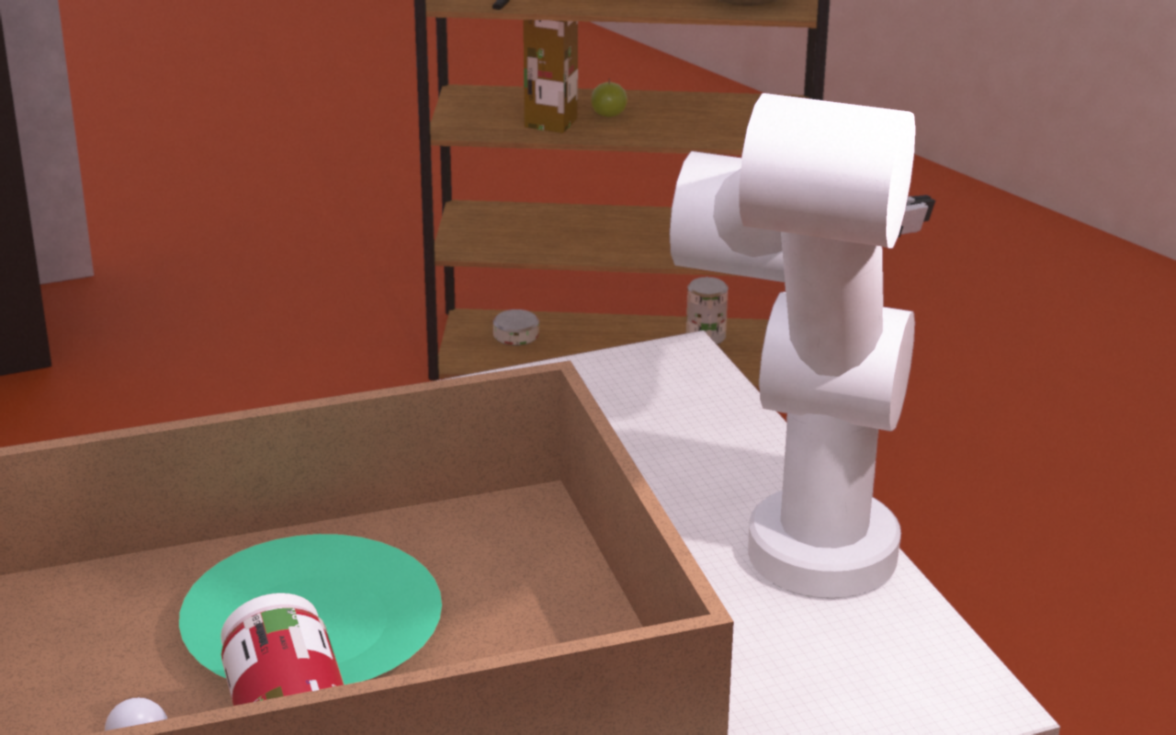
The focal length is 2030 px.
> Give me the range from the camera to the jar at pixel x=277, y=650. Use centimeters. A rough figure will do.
Approx. 149 cm
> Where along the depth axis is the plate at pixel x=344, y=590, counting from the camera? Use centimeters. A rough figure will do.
Approx. 170 cm
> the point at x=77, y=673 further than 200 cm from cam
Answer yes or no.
No
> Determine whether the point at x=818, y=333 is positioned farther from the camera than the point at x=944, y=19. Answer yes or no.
No
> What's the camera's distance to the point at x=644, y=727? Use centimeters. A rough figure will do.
Approx. 150 cm
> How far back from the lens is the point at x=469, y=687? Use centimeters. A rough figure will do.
Approx. 143 cm
